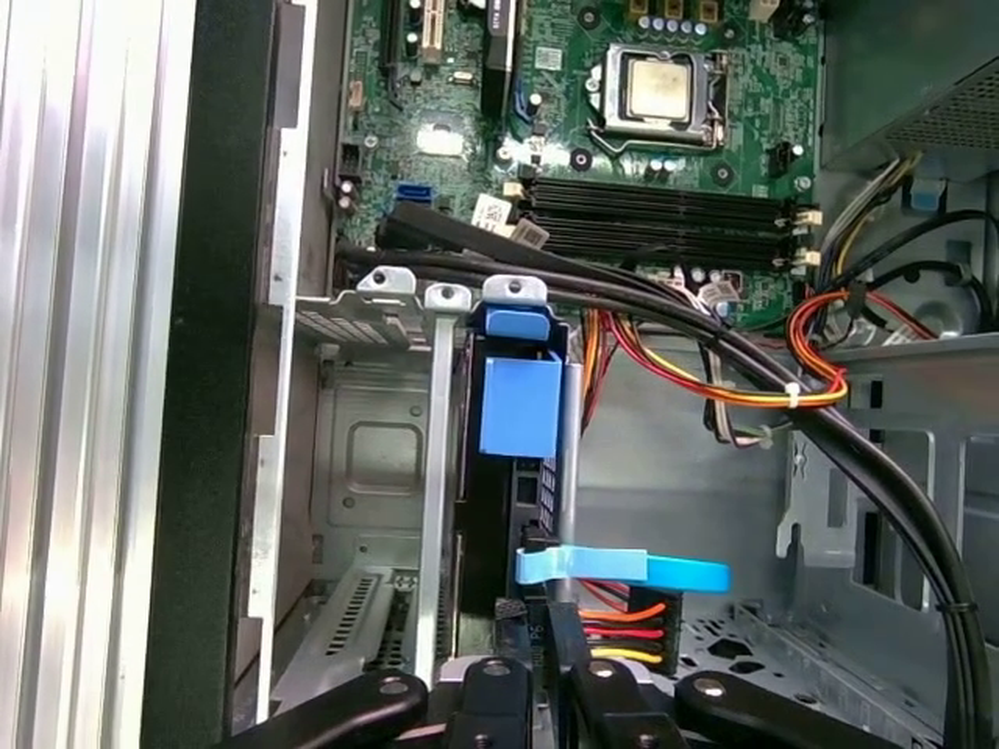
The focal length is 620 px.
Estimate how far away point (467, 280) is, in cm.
23.7
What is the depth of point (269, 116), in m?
0.147
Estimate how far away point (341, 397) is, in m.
0.313
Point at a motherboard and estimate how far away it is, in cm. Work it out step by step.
Pixel: (640, 125)
Edge pixels: (340, 150), (814, 164)
Size in pixels = √((814 − 340)² + (164 − 150)²) = 474 px
True size ≈ 24.5 cm
Depth = focal length × true size / size in pixels = 620 × 24.5 / 474 = 32.0 cm
